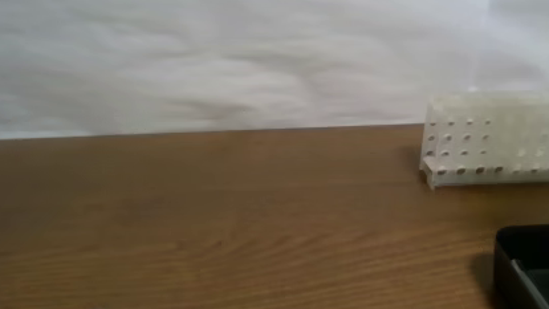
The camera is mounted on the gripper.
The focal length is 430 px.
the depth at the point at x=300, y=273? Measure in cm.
36.0
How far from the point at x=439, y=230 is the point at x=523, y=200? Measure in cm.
11.7
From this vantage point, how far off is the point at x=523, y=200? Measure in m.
0.437
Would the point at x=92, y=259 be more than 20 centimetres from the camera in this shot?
Yes.
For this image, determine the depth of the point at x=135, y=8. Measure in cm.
56.5
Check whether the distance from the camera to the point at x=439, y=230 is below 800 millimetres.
Yes.
